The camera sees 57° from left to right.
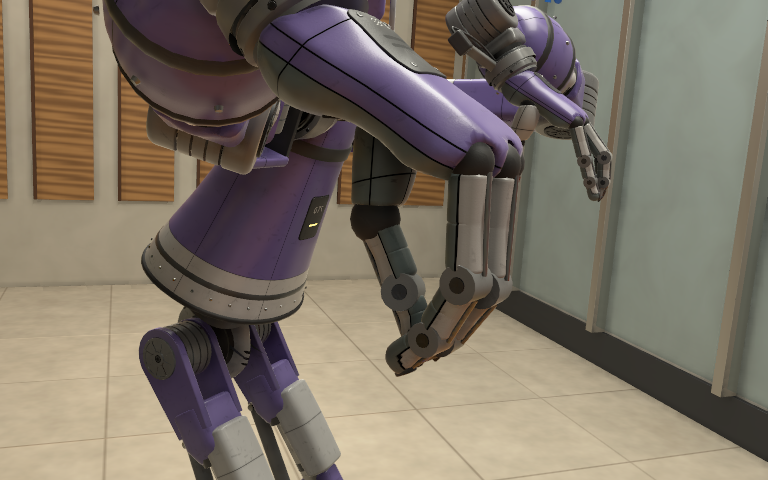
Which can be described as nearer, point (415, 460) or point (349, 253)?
point (415, 460)

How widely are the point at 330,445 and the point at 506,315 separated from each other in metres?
3.310

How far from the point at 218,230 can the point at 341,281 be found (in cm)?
404.4

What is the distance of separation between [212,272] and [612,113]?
2.807m

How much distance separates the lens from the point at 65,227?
4.427m

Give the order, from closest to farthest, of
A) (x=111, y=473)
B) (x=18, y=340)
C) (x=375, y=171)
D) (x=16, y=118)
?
(x=375, y=171) < (x=111, y=473) < (x=18, y=340) < (x=16, y=118)

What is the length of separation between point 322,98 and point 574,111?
611 millimetres

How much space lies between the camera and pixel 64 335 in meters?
3.576

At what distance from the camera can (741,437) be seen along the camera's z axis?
278.7 cm

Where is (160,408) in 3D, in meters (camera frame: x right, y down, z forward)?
(-0.881, 0.664, 2.805)

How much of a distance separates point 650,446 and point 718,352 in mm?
465

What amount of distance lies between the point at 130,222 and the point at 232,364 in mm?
3641

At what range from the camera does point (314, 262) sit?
5.030 meters

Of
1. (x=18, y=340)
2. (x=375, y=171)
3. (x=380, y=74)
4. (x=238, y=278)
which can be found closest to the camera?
(x=380, y=74)

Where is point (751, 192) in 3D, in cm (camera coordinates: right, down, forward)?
(137.8, -17.8, 266.8)

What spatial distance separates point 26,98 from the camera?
13.847 ft

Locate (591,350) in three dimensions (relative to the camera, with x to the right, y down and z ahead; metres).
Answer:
(1.071, 0.570, 3.671)

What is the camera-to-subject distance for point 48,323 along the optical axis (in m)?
3.745

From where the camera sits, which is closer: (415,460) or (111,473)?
(111,473)

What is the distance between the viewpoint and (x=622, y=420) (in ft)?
9.757

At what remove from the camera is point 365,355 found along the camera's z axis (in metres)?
3.566

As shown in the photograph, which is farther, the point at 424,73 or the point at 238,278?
the point at 238,278

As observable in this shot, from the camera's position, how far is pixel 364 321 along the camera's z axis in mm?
4142
